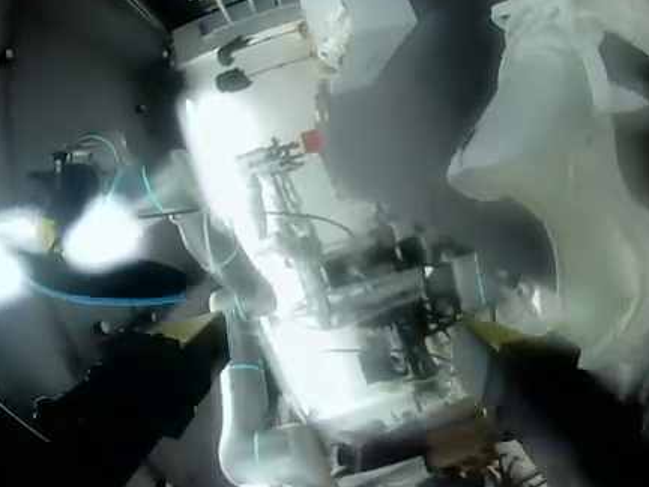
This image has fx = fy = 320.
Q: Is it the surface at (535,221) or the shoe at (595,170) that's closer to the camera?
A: shoe at (595,170)
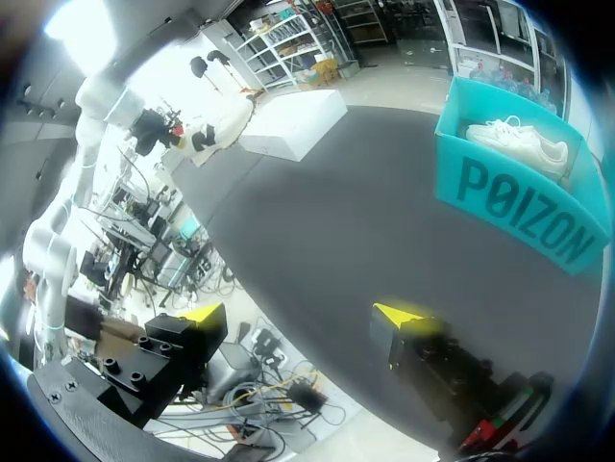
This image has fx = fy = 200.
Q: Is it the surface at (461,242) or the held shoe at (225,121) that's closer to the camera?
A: surface at (461,242)
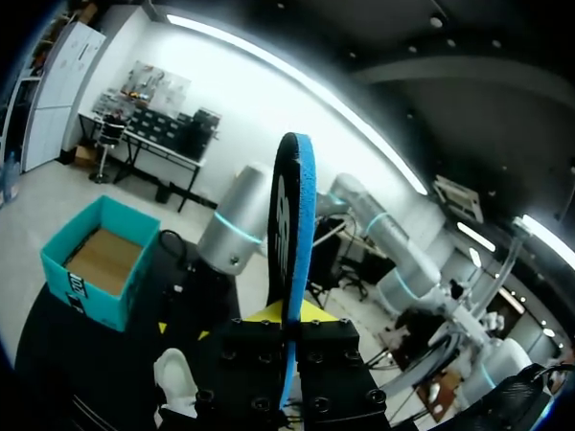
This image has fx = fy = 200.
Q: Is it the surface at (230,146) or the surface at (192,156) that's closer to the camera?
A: surface at (192,156)
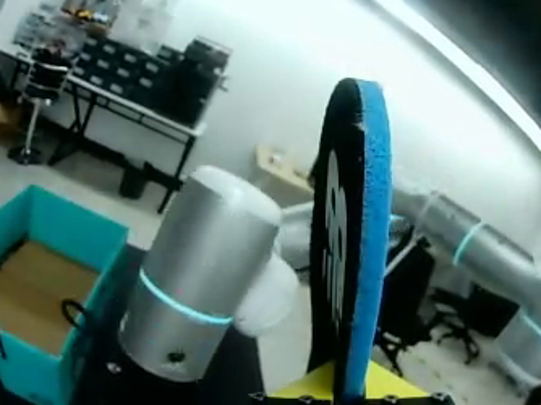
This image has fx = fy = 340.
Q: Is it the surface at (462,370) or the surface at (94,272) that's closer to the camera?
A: surface at (94,272)
